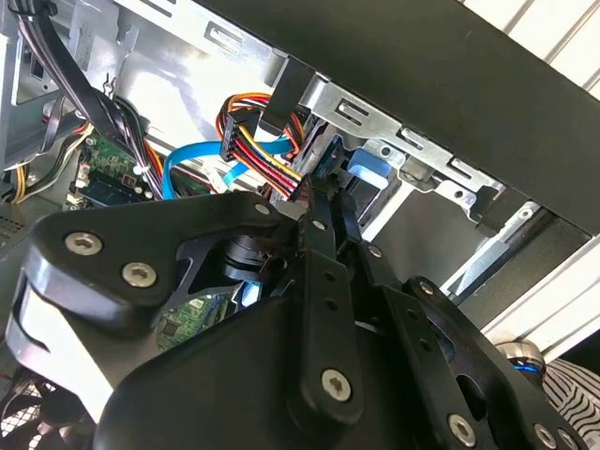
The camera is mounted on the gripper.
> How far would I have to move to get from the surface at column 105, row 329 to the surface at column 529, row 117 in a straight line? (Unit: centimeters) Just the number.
13.2
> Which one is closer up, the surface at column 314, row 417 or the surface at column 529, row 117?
surface at column 314, row 417
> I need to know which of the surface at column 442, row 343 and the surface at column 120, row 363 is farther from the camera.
surface at column 442, row 343
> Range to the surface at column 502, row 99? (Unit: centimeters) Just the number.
11.6
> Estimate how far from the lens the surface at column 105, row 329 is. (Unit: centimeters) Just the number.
6.9
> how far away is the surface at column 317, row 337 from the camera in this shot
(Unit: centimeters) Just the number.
7.3
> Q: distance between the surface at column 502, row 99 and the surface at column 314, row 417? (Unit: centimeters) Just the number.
10.9
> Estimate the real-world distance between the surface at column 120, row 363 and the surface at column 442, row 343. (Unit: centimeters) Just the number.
8.6
